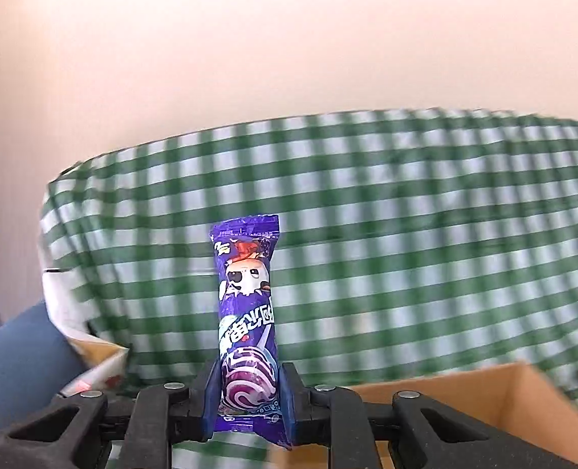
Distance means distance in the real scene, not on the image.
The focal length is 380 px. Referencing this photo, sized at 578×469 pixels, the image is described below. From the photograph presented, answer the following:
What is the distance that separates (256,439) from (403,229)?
0.39m

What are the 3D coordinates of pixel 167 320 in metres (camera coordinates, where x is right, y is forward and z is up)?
(-0.186, 0.546, -0.130)

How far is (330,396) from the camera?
3.64 inches

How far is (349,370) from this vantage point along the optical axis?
0.55 meters

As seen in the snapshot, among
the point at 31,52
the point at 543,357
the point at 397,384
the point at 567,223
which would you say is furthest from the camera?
the point at 31,52

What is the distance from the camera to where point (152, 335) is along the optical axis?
551 mm

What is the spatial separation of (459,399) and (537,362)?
0.23 m

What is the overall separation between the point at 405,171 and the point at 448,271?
0.18m

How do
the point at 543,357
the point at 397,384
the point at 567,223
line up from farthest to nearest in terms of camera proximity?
the point at 567,223 > the point at 543,357 > the point at 397,384

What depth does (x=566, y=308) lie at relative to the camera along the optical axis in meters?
0.52

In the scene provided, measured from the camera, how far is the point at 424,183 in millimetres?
604

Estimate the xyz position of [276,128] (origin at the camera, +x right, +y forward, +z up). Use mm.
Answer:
(-19, 634, 183)

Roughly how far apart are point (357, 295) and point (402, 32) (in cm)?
58.4

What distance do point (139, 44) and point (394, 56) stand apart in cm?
55.5

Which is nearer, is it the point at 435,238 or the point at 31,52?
the point at 435,238

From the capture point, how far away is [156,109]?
74.9 centimetres

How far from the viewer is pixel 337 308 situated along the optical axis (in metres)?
0.58

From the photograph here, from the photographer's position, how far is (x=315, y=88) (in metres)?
0.74

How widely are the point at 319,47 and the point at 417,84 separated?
0.721 feet

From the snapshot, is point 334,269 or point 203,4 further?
point 203,4

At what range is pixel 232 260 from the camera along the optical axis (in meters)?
0.17

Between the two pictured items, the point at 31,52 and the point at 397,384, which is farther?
the point at 31,52

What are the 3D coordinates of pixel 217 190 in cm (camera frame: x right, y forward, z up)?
(-11.6, 61.3, 7.3)
